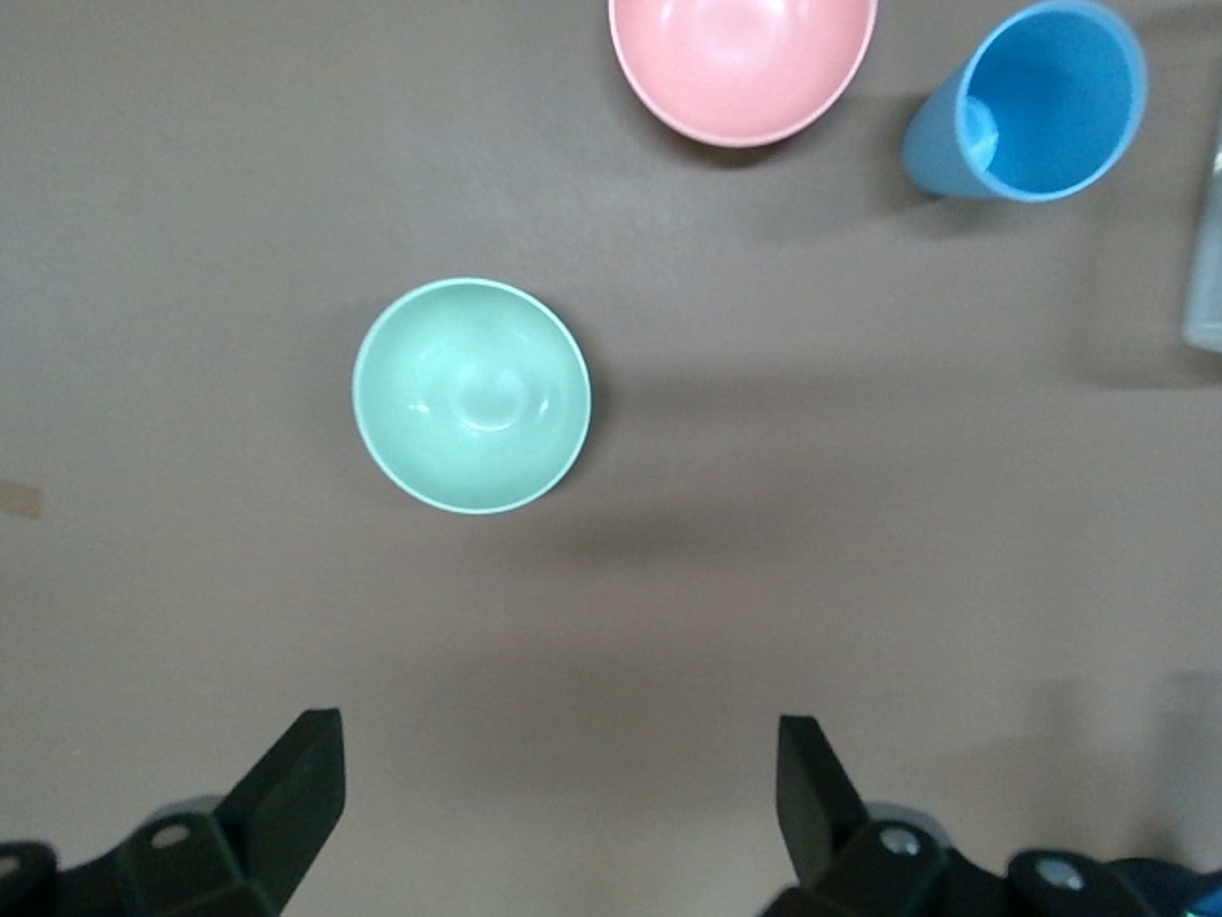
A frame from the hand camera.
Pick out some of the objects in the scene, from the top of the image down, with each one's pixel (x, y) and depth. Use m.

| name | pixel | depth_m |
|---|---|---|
| pink bowl | [722, 73] | 0.417 |
| blue cup | [1054, 96] | 0.376 |
| mint green bowl | [470, 396] | 0.461 |

